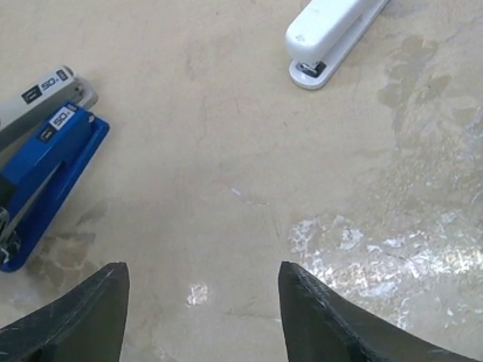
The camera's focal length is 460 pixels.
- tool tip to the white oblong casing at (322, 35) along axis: 199 mm.
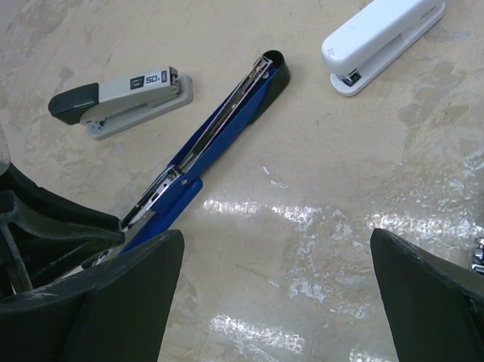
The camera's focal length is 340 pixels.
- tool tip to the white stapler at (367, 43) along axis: 156 mm.
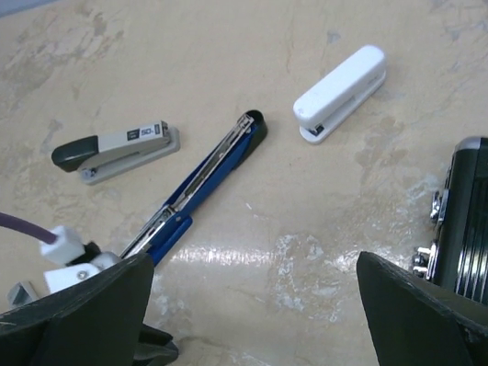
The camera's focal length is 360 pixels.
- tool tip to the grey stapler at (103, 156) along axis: 252 mm.
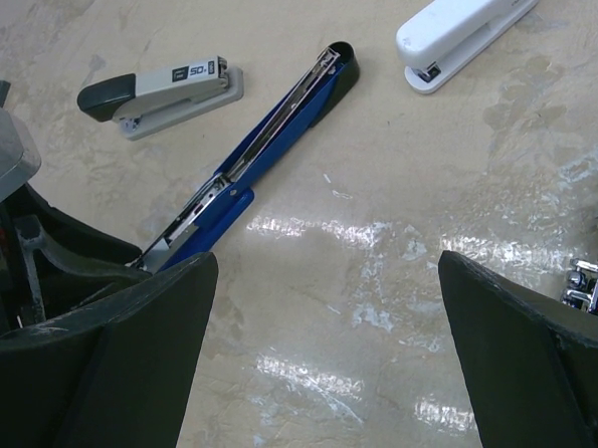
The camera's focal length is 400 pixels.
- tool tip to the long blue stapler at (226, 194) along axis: 134 mm.
